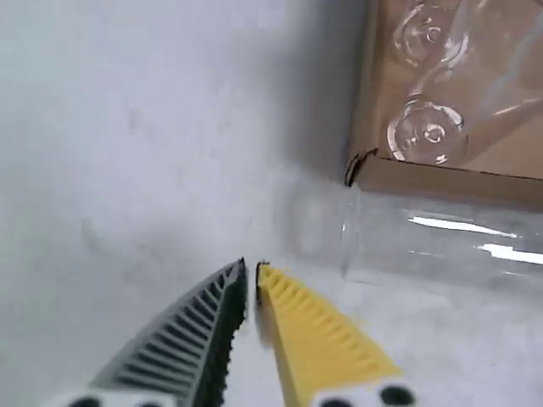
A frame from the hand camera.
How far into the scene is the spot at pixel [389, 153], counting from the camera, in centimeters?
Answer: It's roughly 13.8 cm from the lens.
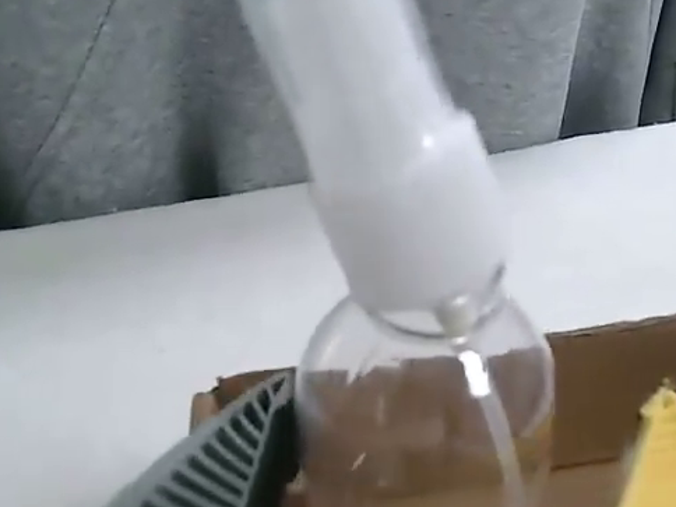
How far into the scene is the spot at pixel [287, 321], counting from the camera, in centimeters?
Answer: It's roughly 24.4 cm from the lens.
